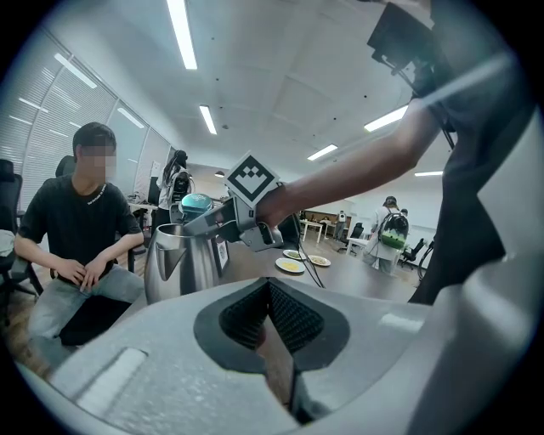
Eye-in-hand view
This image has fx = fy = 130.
Query: Report the point-to-point distance between the kettle at pixel (183, 264) and pixel (303, 119).
Result: 13.8 ft
Query: depth check: the kettle at pixel (183, 264) vs pixel (303, 119), which is farther
Result: pixel (303, 119)
Query: depth from camera for pixel (263, 226)
Result: 0.7 ft
Query: What's the range from the camera to pixel (162, 213)?
Result: 4.4 ft
Query: Pixel (362, 122) to pixel (263, 226), how far?
Result: 13.4 ft
Query: From the camera, how far is pixel (242, 122)?
Result: 12.1 ft
